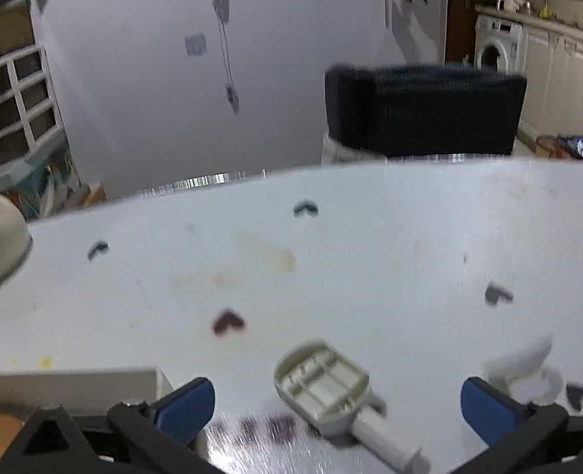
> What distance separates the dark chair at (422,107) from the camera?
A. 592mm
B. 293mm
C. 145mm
A
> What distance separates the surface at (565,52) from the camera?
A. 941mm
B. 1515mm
B
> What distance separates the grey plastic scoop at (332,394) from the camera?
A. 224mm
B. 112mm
A
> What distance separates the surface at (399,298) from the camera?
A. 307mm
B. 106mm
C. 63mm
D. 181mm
A
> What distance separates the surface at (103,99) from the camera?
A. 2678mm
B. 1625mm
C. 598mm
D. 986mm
D
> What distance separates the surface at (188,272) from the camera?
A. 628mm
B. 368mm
B
